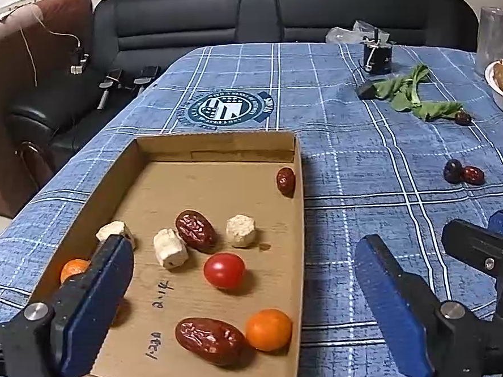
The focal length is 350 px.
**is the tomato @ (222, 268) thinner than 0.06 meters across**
Yes.

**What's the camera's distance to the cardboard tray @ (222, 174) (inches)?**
16.0 inches.

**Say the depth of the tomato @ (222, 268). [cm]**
25.8 centimeters.

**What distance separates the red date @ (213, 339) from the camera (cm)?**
20.4 centimeters.

